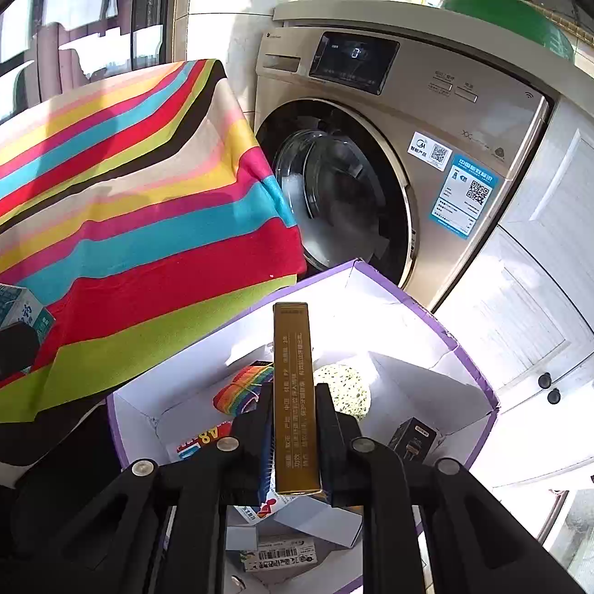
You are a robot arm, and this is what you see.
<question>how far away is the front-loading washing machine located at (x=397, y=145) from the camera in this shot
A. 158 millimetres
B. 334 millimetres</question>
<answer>B.</answer>
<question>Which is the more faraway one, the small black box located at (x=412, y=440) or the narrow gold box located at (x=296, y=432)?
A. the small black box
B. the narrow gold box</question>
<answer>A.</answer>
